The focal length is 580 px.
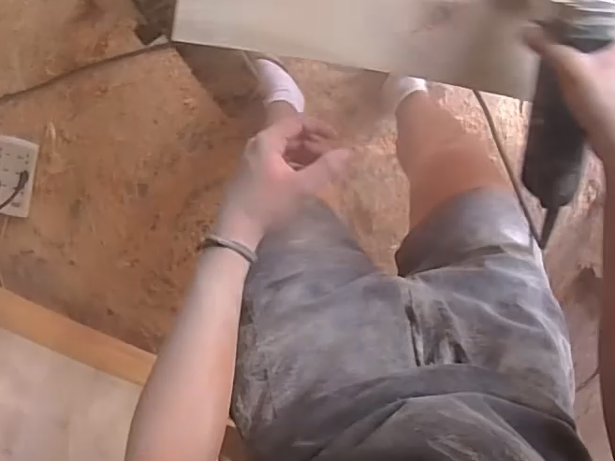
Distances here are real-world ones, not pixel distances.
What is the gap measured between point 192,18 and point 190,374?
0.295m

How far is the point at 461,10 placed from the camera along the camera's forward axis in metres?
0.478

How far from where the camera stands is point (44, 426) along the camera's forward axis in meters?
1.012

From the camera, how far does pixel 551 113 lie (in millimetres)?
491

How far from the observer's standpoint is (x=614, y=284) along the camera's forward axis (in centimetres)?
39.8

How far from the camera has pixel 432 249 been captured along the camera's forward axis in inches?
25.33

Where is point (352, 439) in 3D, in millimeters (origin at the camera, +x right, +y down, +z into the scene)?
(34, 159, 416)

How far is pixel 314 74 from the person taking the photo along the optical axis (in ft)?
4.006

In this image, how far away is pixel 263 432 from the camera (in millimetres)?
488

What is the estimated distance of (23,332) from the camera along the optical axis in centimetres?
123.0

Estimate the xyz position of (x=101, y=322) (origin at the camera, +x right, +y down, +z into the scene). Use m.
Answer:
(-0.555, 0.254, 1.475)

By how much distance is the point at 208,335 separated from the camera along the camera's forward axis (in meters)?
0.472

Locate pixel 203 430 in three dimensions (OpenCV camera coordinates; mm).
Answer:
(-84, 163, 444)

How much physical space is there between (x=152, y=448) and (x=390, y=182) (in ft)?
3.594
